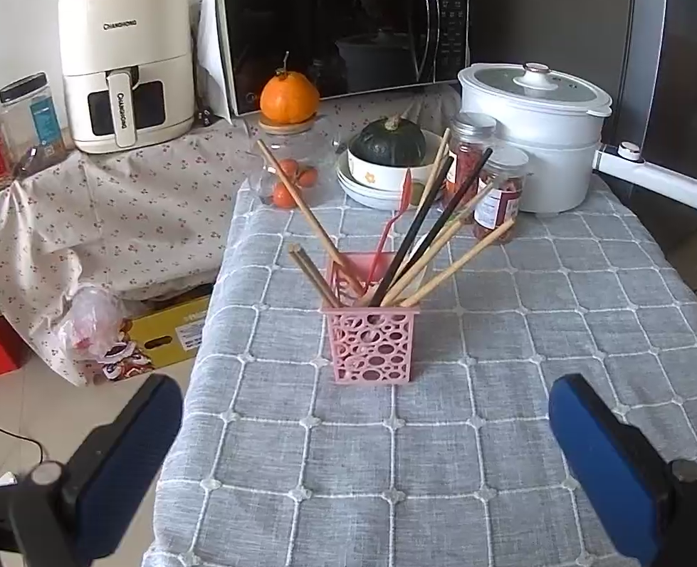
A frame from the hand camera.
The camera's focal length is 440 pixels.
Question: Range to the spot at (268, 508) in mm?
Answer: 298

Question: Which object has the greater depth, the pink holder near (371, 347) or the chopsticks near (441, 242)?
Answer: pink holder

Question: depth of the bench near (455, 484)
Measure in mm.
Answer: 308

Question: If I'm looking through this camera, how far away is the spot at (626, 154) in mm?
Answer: 507

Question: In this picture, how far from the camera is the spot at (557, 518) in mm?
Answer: 271

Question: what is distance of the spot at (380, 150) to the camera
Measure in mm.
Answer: 583

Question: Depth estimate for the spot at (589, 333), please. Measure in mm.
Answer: 420

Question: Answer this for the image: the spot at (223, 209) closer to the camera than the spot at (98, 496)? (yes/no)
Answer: No.

